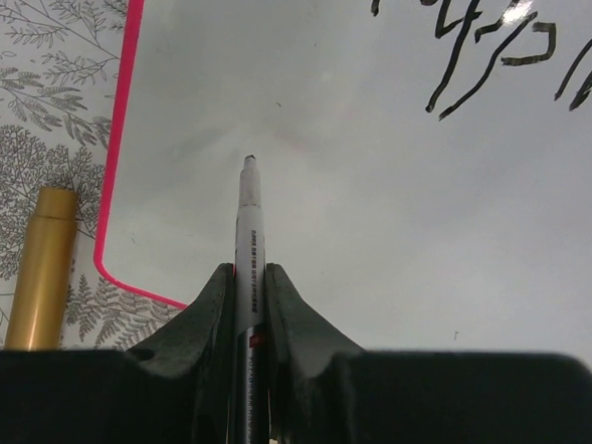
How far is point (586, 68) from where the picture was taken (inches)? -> It's 6.6 inches away.
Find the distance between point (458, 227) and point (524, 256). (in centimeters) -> My estimate is 4.1 centimeters.
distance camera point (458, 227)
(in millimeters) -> The camera is 228 millimeters from point (458, 227).
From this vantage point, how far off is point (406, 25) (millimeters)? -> Maybe 162 millimeters.
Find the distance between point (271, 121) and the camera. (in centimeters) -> About 19.3 centimeters from the camera.
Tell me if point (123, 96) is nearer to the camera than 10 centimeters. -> No
